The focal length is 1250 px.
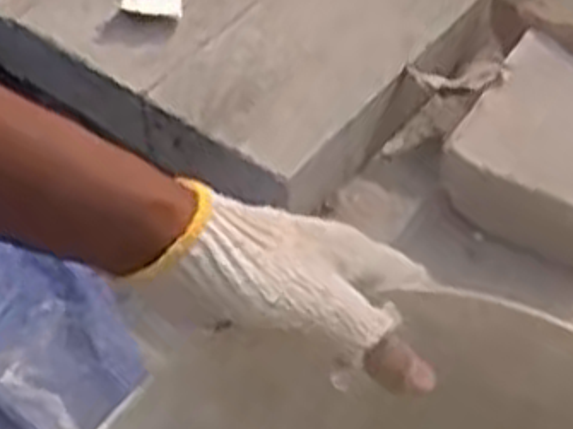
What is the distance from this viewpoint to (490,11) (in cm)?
143.3

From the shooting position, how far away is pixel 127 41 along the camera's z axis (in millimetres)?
1411

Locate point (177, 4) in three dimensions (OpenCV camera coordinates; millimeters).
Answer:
(-127, -245, 1455)

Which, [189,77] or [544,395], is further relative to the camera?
[189,77]

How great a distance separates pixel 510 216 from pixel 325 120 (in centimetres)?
22.0

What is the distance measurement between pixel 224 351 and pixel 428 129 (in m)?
0.843

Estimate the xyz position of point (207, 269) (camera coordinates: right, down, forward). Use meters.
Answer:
(-0.033, 0.023, 0.536)

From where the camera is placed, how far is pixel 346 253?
57.2cm

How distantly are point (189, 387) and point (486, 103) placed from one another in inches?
30.75

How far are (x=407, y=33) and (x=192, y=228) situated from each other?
971 millimetres

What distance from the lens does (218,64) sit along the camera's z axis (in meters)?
1.396

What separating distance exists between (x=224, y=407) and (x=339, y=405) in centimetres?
6.6

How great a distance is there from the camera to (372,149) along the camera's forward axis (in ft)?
4.761

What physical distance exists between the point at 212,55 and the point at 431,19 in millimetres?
265

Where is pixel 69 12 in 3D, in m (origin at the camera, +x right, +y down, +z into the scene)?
(-0.252, -0.235, 1.457)

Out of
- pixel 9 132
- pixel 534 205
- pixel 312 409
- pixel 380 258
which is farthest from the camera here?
pixel 534 205

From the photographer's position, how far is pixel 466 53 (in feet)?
4.579

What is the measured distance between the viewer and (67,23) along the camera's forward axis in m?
1.440

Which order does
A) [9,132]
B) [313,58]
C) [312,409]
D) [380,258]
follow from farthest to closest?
[313,58] → [312,409] → [380,258] → [9,132]

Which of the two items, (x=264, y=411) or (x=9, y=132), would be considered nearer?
(x=9, y=132)

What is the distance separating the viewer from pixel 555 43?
1373 millimetres

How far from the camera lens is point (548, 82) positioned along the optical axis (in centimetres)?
132.9

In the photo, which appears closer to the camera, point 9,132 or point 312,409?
point 9,132
